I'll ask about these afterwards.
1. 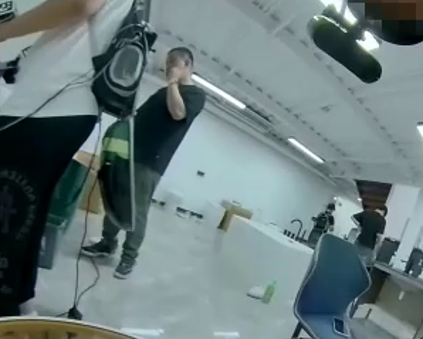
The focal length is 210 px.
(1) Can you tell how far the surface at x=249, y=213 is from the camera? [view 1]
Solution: 4.85 m
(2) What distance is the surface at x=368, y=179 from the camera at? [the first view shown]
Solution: 3.93 m
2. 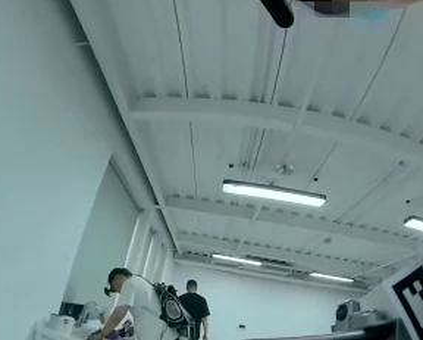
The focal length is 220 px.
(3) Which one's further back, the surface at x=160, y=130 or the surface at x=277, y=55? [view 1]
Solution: the surface at x=277, y=55
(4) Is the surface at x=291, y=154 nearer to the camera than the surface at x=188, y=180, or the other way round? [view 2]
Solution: the surface at x=291, y=154
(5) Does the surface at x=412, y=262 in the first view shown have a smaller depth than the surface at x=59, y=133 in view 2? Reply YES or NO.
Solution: NO
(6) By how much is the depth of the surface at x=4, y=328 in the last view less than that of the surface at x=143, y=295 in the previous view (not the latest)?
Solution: 0.62 m
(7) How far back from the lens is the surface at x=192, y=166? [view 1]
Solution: 5.11 m
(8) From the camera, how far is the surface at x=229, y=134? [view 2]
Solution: 2.43 m
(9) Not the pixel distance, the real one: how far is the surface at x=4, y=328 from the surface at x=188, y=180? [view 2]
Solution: 2.77 m
